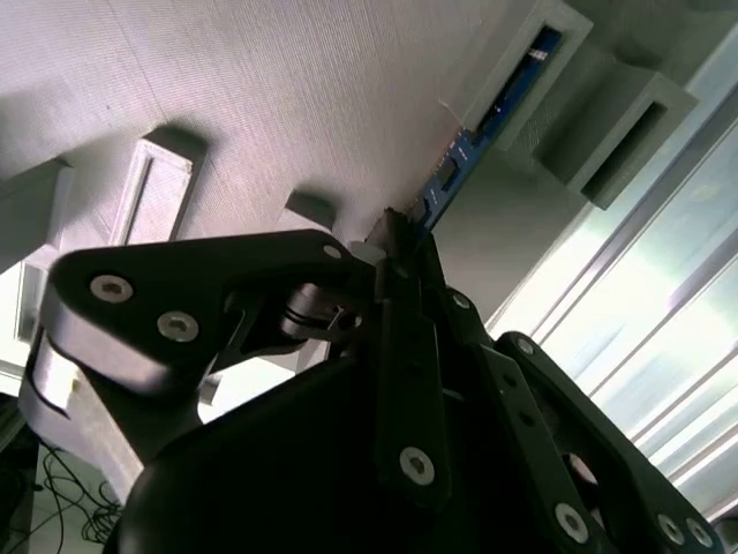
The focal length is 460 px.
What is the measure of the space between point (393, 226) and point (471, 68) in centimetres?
5.0

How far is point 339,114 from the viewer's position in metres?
0.139

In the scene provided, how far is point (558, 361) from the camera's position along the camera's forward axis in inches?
7.73

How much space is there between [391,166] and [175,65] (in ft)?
0.232

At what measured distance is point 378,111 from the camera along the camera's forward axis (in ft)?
0.454

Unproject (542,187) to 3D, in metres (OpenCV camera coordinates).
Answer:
(0.058, -0.028, 0.151)

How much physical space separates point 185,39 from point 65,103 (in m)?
0.045

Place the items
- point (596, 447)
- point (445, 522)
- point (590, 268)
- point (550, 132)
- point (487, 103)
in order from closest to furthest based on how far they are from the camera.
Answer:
point (445, 522) → point (596, 447) → point (487, 103) → point (550, 132) → point (590, 268)

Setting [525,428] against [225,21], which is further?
[225,21]

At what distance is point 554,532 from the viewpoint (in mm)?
63

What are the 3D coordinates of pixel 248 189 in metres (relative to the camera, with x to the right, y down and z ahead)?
(-0.040, -0.028, 0.152)

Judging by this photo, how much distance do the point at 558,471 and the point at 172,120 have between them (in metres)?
0.139

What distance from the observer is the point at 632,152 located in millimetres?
122

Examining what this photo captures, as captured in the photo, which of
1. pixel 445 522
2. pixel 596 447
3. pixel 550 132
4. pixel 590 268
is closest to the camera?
pixel 445 522

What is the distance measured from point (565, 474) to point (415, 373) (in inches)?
1.18

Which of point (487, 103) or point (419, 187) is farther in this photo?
point (419, 187)

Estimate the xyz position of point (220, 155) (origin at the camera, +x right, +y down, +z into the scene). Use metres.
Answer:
(-0.047, -0.038, 0.146)

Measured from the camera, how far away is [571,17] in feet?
0.342

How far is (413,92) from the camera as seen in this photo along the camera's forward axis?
0.135m

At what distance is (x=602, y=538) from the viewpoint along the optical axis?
6.6cm

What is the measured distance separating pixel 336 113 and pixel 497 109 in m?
0.048

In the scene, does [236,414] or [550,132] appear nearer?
[236,414]

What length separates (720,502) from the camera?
0.244 metres
